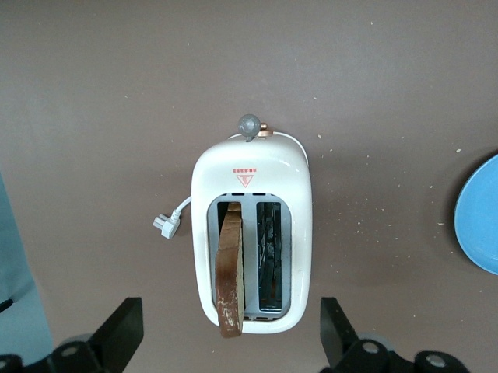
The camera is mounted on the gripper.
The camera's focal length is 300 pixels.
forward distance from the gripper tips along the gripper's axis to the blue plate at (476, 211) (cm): 27.1
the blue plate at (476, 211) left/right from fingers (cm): right by 33.6
